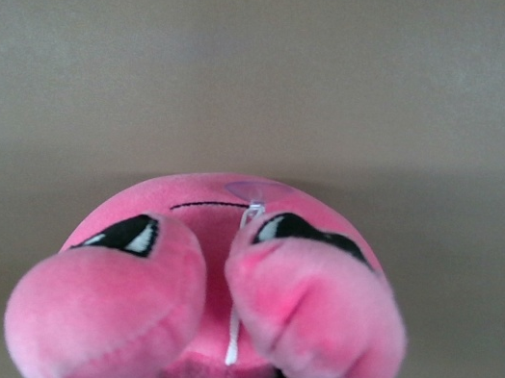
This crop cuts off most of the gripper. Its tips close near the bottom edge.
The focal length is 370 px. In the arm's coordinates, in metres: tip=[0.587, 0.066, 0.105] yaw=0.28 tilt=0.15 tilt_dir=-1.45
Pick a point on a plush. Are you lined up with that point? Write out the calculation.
Plush: at (201, 285)
Where the gripper would land: (206, 364)
Gap right in the image ≈ 0.004 m
Gap up in the image ≈ 0.058 m
Image right, in the arm's axes = (cos(yaw), sin(yaw)) = (cos(0.28), sin(0.28)) = (0.961, 0.276)
Image up, in the arm's axes = (-sin(yaw), cos(yaw)) = (-0.276, 0.961)
Move = gap right * image right + gap up * image up = 0.004 * (0.961, 0.276) + 0.058 * (-0.276, 0.961) = (-0.012, 0.057) m
Goal = tip + move = (0.587, 0.066) + (-0.012, 0.057) = (0.575, 0.123) m
Length of the move = sqrt((-0.012)^2 + 0.057^2) = 0.058 m
Lined up (within 0.02 m)? 0.058 >= 0.02, so no
